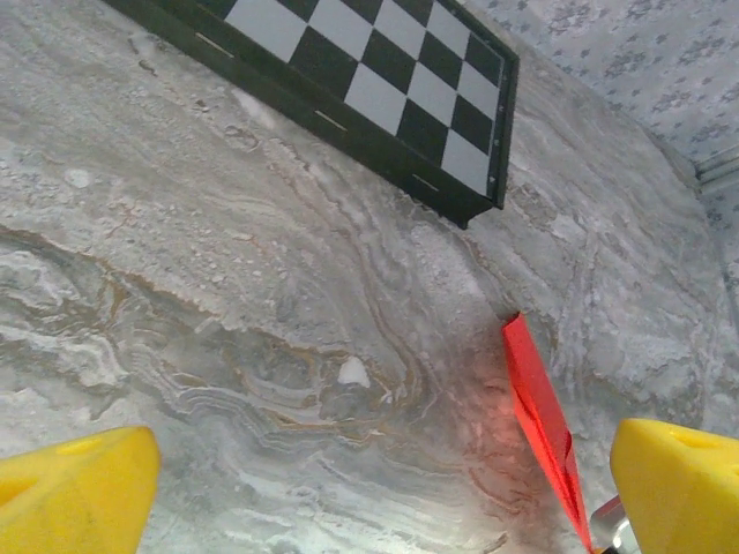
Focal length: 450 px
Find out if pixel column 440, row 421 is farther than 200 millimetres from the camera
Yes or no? yes
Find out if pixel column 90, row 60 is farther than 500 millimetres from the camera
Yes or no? no
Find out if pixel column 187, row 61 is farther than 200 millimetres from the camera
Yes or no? yes
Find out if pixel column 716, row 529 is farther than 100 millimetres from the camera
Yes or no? no
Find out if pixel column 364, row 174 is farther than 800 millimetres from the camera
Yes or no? no
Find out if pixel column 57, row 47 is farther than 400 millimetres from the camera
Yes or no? no
